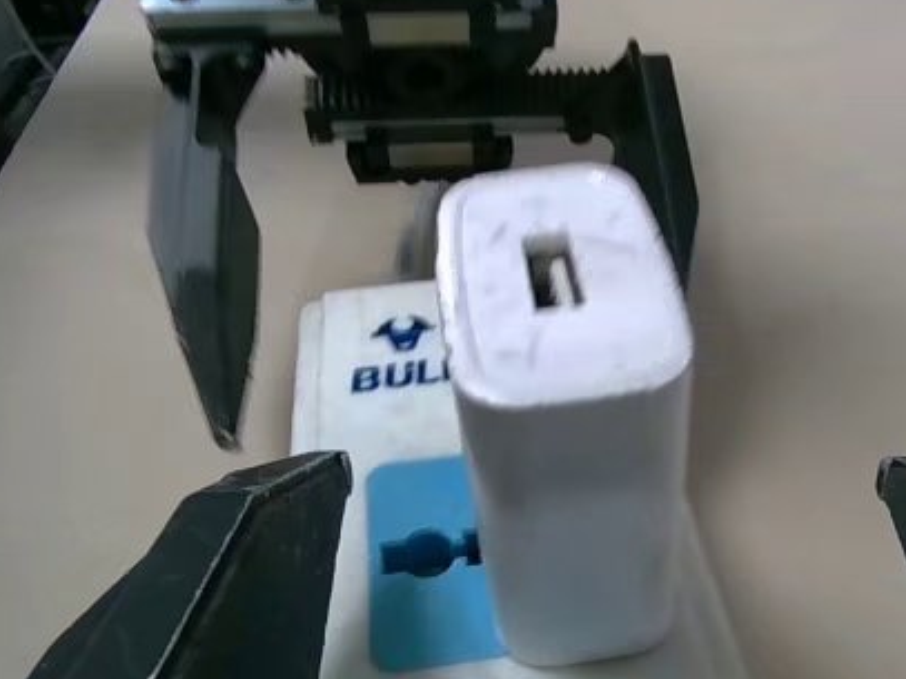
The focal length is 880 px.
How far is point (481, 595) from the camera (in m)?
0.117
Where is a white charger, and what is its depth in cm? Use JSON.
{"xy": [559, 286], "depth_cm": 9.7}
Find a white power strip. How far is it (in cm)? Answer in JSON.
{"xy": [370, 386], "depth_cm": 14.4}
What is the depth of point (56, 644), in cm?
6.2
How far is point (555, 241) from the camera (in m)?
0.099
